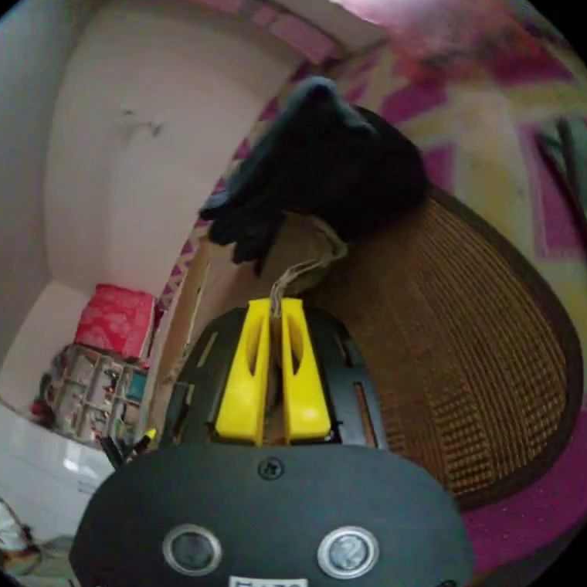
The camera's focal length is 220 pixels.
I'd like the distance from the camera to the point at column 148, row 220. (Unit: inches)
~70.6 inches
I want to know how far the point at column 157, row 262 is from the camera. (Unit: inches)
~85.8 inches
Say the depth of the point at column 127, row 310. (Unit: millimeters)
~2278 millimeters
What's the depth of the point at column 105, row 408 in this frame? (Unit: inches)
~71.7 inches
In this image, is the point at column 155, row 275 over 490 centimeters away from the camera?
Nope
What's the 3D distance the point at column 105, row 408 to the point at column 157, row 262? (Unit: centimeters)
~199.3 centimeters
